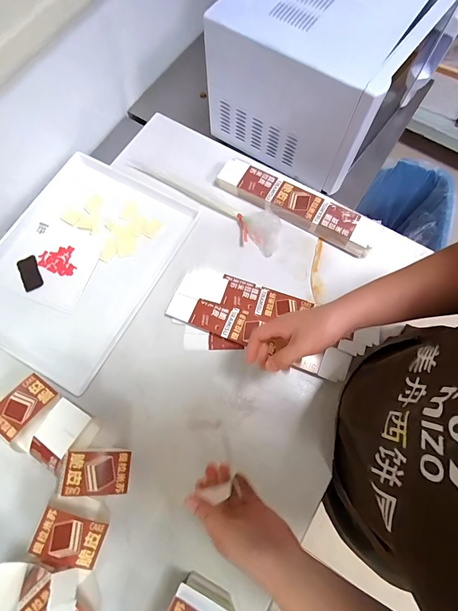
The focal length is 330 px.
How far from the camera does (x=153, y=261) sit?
26.81 inches

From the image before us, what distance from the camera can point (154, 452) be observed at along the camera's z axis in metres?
0.573

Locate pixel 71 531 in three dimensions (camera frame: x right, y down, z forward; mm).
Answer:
(-227, 325, 472)

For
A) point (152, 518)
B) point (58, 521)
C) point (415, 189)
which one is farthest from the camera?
point (415, 189)

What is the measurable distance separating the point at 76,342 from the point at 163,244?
0.258 meters

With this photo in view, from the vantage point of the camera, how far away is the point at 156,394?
60.1 cm

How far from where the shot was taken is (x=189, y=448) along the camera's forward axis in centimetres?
57.7

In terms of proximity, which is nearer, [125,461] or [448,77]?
[125,461]

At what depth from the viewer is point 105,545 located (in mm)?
526

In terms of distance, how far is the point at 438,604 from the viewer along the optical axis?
232mm

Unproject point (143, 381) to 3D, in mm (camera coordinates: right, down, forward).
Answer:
(-159, 140, 607)

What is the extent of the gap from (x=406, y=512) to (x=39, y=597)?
19.45 inches

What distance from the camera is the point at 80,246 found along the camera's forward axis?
676 millimetres

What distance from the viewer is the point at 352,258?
66.6 cm

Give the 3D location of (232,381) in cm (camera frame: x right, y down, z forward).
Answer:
(0.7, 13.9, 60.0)

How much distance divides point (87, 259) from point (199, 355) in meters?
0.302

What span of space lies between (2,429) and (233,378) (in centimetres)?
37.5

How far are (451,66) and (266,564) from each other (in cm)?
187.9

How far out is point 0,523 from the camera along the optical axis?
533 mm

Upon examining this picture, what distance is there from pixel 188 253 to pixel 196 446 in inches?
14.75

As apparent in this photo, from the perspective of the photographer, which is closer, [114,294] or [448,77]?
[114,294]

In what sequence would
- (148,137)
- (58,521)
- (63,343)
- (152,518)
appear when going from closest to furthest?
(58,521) → (152,518) → (63,343) → (148,137)

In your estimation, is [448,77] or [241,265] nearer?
[241,265]
